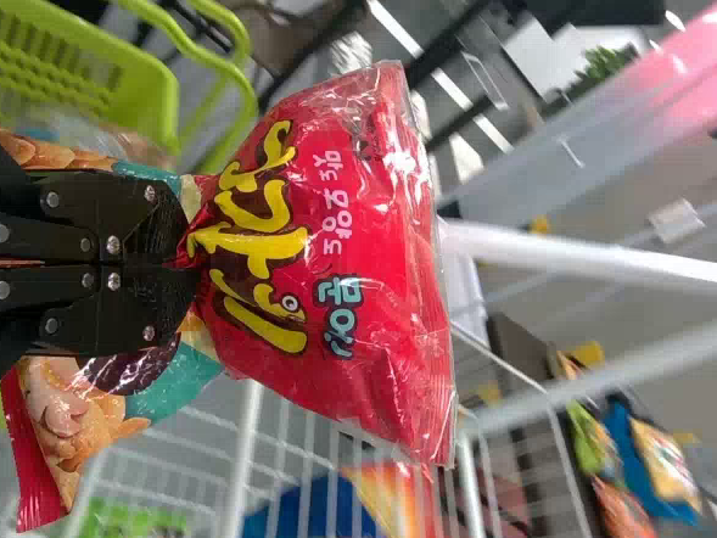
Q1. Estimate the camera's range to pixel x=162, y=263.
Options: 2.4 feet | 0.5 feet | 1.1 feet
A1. 0.5 feet

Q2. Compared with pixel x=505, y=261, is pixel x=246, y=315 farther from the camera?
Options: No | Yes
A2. No

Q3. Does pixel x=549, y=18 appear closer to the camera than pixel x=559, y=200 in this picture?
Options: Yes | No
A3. Yes

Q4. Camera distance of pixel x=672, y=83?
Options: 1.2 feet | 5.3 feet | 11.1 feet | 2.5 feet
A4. 5.3 feet

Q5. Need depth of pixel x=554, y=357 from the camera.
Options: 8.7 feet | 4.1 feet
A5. 4.1 feet

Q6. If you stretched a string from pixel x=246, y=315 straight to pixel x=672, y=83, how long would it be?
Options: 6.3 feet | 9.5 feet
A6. 6.3 feet

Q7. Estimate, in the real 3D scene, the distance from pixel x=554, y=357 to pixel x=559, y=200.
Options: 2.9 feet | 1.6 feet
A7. 2.9 feet

